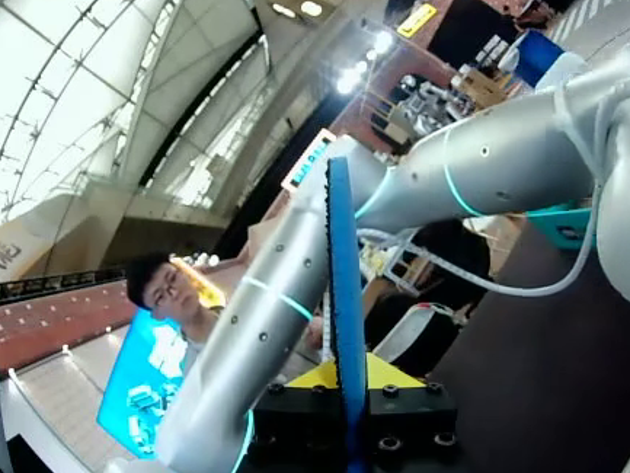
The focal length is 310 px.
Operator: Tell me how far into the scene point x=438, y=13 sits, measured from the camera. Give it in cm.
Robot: roughly 474.8 centimetres
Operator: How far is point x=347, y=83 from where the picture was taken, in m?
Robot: roughly 6.240 metres
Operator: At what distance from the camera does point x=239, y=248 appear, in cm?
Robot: roughly 749.1 centimetres
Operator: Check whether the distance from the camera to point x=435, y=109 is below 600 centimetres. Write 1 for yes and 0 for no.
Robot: 1
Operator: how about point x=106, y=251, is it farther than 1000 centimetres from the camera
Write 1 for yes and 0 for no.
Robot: 0
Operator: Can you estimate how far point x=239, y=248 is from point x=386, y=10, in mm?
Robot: roughly 6484 millimetres
